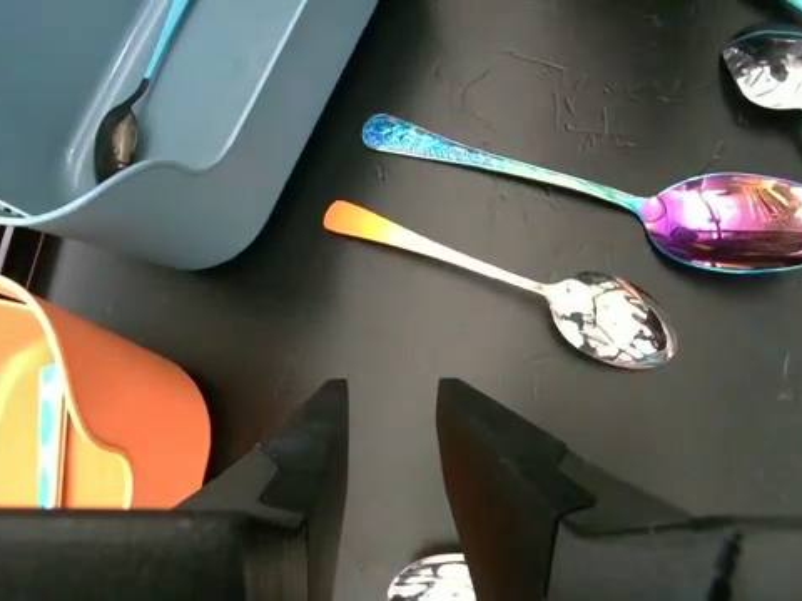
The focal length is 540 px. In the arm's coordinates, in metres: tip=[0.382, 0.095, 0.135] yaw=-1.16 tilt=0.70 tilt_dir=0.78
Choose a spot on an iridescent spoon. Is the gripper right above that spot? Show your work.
Iridescent spoon: pixel (730, 222)
Spot straight below the gripper: (460, 437)
Offset right in the image ≈ 0.109 m
Offset up in the image ≈ 0.075 m
Image right, in the arm's axes = (cos(yaw), sin(yaw)) = (cos(-1.16), sin(-1.16)) = (0.399, -0.917)
Image up, in the arm's axes = (-sin(yaw), cos(yaw)) = (0.917, 0.399)
Move = offset right * image right + offset up * image up = 0.109 * (0.399, -0.917) + 0.075 * (0.917, 0.399) = (0.112, -0.070) m
Goal = tip + move = (0.382, 0.095) + (0.112, -0.070) = (0.494, 0.025) m
Length of the move = sqrt(0.112^2 + (-0.070)^2) = 0.132 m
Lined up (within 0.02 m)? 0.132 >= 0.02, so no
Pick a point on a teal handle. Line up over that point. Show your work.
Teal handle: pixel (393, 136)
Spot straight below the gripper: (460, 437)
Offset right in the image ≈ -0.023 m
Offset up in the image ≈ 0.153 m
Image right, in the arm's axes = (cos(yaw), sin(yaw)) = (cos(-1.16), sin(-1.16)) = (0.399, -0.917)
Image up, in the arm's axes = (-sin(yaw), cos(yaw)) = (0.917, 0.399)
Move = offset right * image right + offset up * image up = -0.023 * (0.399, -0.917) + 0.153 * (0.917, 0.399) = (0.131, 0.082) m
Goal = tip + move = (0.382, 0.095) + (0.131, 0.082) = (0.513, 0.177) m
Length of the move = sqrt(0.131^2 + 0.082^2) = 0.155 m
Lined up already (within 0.02 m)? 0.155 >= 0.02, so no
